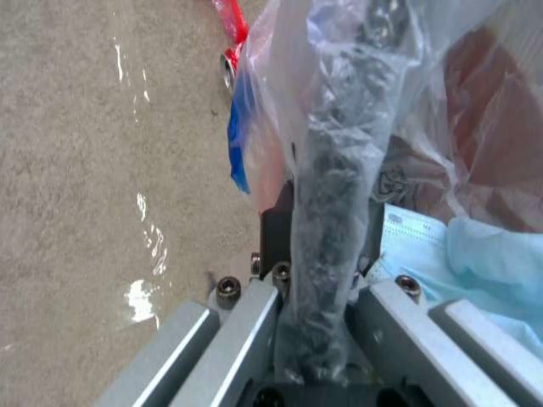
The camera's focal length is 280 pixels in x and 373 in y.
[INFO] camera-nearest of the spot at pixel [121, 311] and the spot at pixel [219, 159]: The spot at pixel [121, 311]
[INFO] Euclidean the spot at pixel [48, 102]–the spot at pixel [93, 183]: 5 in
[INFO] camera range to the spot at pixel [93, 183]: 16 in
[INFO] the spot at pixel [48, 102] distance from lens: 16 in
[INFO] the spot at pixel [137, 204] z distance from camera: 16 in
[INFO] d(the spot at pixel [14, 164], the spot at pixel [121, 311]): 9 in
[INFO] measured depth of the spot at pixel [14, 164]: 15 in
